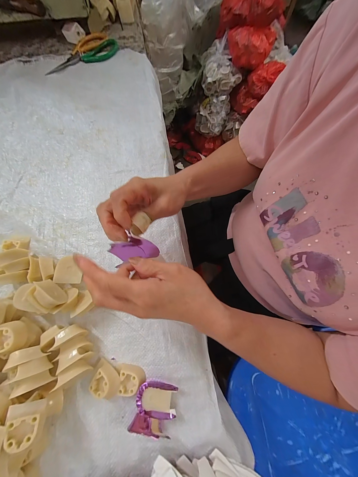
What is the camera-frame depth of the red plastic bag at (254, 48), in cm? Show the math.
Edge pixels: (227, 39), (275, 39)
Actual span parallel to the image plane ≈ 23.8 cm
Span in pixels = 275 - 227 = 48 px
Focal length ≈ 190 px
Depth = focal length · actual span / span in pixels = 190 · 23.8 / 48 = 94.2 cm
